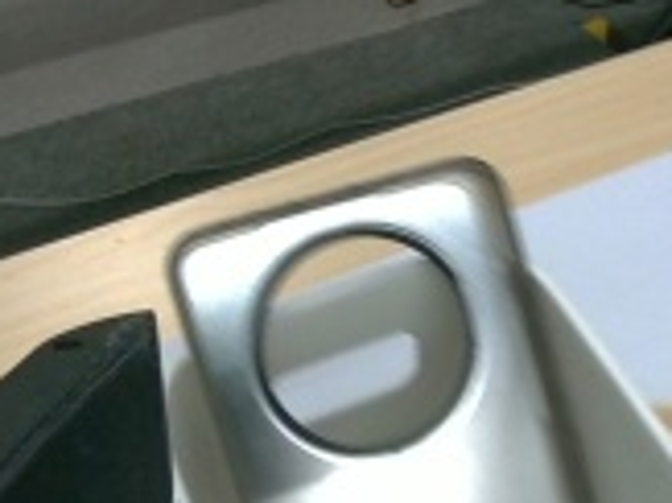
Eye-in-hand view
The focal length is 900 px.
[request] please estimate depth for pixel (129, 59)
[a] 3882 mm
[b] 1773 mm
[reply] b
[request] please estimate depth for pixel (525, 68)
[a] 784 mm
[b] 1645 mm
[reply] b
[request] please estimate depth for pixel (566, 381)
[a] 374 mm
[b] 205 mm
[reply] b
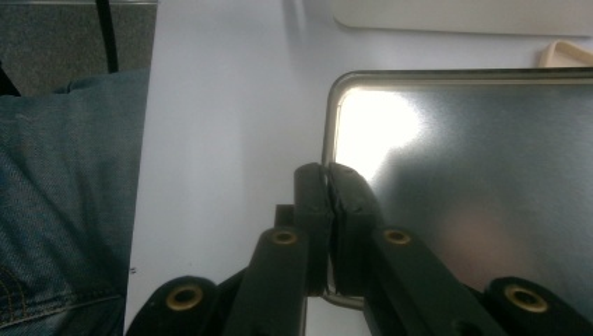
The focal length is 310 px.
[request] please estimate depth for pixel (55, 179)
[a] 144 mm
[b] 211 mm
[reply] b
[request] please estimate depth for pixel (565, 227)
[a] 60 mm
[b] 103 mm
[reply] b
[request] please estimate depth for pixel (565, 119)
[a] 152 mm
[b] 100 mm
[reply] b
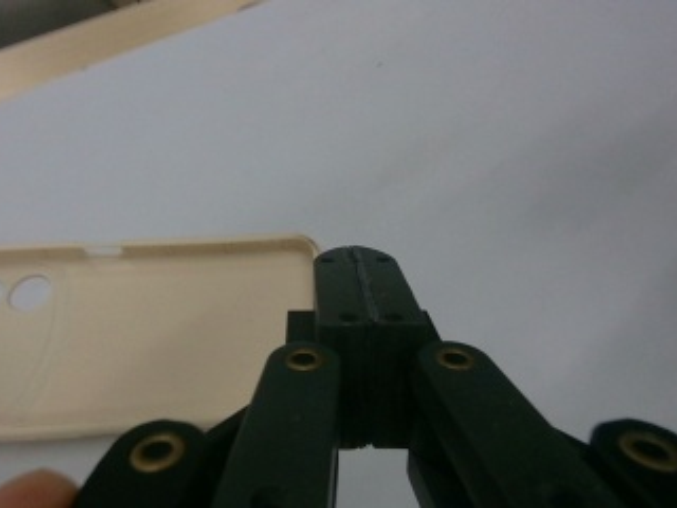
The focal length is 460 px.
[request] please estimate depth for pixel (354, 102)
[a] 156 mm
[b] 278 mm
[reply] b
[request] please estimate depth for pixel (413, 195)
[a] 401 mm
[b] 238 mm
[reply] b
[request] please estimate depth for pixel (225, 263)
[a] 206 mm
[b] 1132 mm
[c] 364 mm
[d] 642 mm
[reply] a
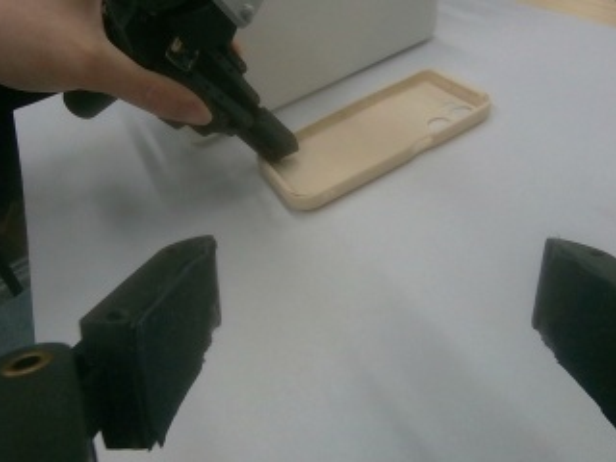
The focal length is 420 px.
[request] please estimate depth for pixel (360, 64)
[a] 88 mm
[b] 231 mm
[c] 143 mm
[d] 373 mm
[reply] d
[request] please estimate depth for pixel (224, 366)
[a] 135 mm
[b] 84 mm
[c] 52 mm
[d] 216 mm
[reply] d
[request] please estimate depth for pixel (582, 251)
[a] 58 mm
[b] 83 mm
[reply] b
